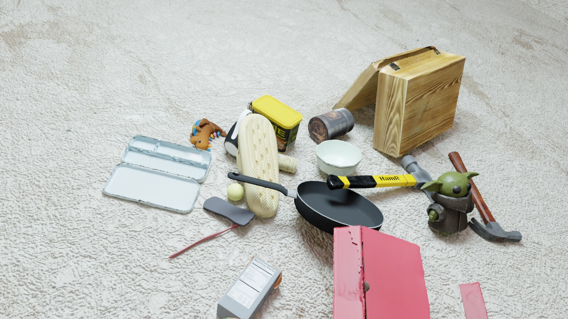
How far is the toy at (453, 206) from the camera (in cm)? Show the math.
Opposite edges: (449, 171), (449, 233)
Actual span ≈ 14.6 cm
Span in the image = 233 - 171 = 62 px
Focal length ≈ 410 px
Distance = focal length × actual span / span in the image = 410 × 14.6 / 62 = 96.5 cm
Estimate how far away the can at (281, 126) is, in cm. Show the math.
Opposite edges: (260, 96), (293, 145)
Actual span ≈ 15.8 cm
Span in the image = √((293 - 260)² + (145 - 96)²) = 59 px
Distance = focal length × actual span / span in the image = 410 × 15.8 / 59 = 109.8 cm
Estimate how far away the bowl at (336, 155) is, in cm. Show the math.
Opposite edges: (316, 157), (361, 157)
Actual span ≈ 11.7 cm
Span in the image = 361 - 316 = 45 px
Distance = focal length × actual span / span in the image = 410 × 11.7 / 45 = 106.6 cm
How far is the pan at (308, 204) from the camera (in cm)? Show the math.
Opposite edges: (227, 175), (383, 223)
Actual span ≈ 35.6 cm
Span in the image = √((383 - 227)² + (223 - 175)²) = 163 px
Distance = focal length × actual span / span in the image = 410 × 35.6 / 163 = 89.5 cm
